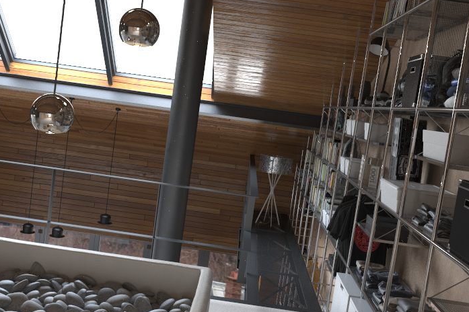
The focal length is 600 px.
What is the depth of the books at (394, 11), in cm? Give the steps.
Edges: (397, 0), (393, 20)
Physical size ≈ 16.7 cm
Size in pixels = √((397 − 393)² + (20 − 0)²) = 20 px
Depth = focal length × physical size ÷ size in pixels = 600 × 16.7 ÷ 20 = 501.0 cm
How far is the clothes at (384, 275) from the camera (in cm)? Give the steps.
Edges: (368, 275), (398, 276)
Physical size ≈ 20.1 cm
Size in pixels = √((398 − 368)² + (276 − 275)²) = 30 px
Depth = focal length × physical size ÷ size in pixels = 600 × 20.1 ÷ 30 = 402.0 cm
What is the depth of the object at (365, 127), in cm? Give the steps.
Edges: (345, 125), (386, 131)
Physical size ≈ 36.1 cm
Size in pixels = √((386 − 345)² + (131 − 125)²) = 41 px
Depth = focal length × physical size ÷ size in pixels = 600 × 36.1 ÷ 41 = 528.3 cm
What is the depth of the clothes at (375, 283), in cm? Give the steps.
Edges: (365, 282), (400, 282)
Physical size ≈ 22.6 cm
Size in pixels = 400 − 365 = 35 px
Depth = focal length × physical size ÷ size in pixels = 600 × 22.6 ÷ 35 = 387.4 cm
